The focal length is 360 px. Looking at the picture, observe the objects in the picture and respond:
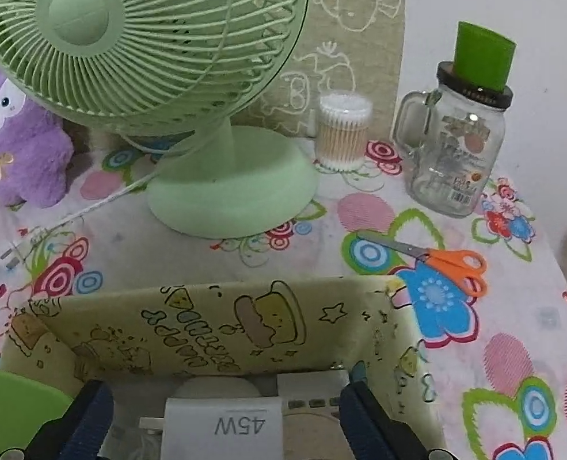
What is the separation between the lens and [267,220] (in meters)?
0.315

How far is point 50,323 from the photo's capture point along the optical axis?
0.486ft

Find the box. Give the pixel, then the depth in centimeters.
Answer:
(228, 324), 16.3 centimeters

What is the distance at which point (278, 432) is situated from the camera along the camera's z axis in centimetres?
13.6

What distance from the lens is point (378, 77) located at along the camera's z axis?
0.383 m

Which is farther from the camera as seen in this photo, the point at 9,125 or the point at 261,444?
the point at 9,125

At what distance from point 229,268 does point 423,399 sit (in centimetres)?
19.4

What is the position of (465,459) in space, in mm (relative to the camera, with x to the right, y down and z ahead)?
(130, 141, 176)

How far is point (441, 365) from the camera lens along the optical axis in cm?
22.6

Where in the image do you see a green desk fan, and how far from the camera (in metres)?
(134, 15), 0.136 metres

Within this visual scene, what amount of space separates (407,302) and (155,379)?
153 millimetres

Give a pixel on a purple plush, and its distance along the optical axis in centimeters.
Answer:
[22,141], 29.7 centimeters

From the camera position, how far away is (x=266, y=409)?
14.3 cm

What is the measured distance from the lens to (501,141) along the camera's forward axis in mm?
273

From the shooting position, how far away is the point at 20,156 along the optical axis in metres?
0.303

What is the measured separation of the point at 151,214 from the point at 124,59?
7.77 inches

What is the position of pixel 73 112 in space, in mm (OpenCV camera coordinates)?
(-132, -83, 195)

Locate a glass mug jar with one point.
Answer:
[452, 153]

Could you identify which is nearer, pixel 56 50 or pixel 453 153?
pixel 56 50

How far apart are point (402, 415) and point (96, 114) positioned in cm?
23.5
